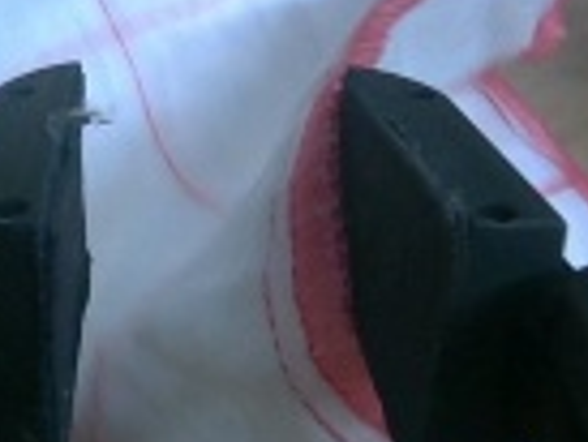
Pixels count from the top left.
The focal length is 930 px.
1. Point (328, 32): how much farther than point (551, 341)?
10.4 cm
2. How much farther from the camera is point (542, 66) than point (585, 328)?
17.6 cm
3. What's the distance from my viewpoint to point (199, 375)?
10.7 cm
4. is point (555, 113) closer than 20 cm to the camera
No
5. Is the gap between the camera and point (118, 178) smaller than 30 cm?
Yes
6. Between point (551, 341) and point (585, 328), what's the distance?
0.5 cm
